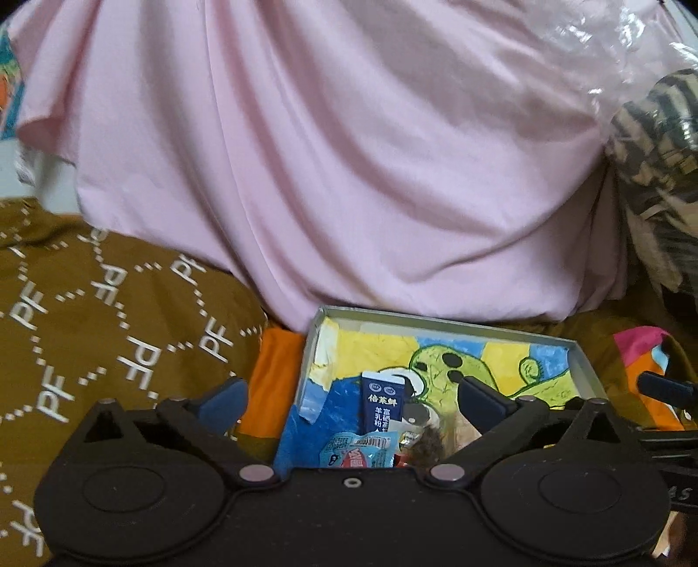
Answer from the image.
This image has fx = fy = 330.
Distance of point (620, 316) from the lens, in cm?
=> 37
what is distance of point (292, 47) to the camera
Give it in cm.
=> 27
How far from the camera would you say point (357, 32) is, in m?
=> 0.27
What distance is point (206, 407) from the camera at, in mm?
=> 101
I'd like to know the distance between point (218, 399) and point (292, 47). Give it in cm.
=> 36
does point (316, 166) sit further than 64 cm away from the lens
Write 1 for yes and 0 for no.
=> 0
